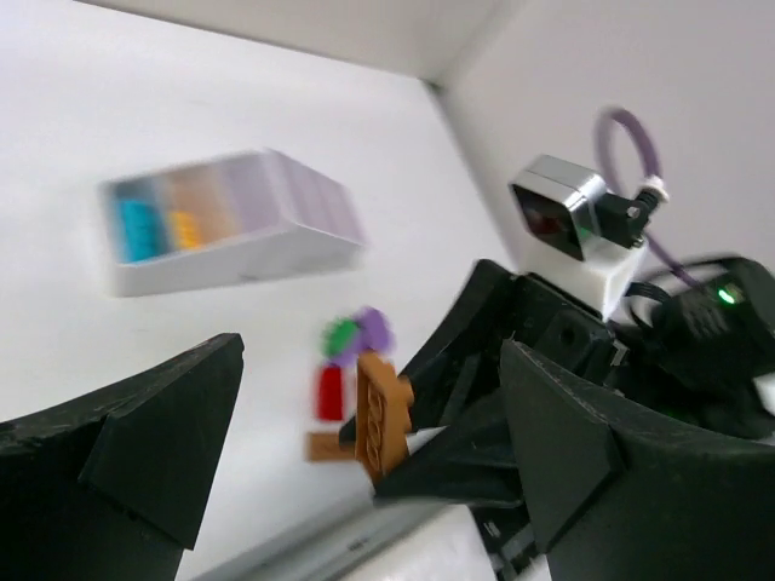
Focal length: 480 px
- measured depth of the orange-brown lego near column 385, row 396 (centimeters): 21.7
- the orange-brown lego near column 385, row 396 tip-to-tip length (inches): 2.1
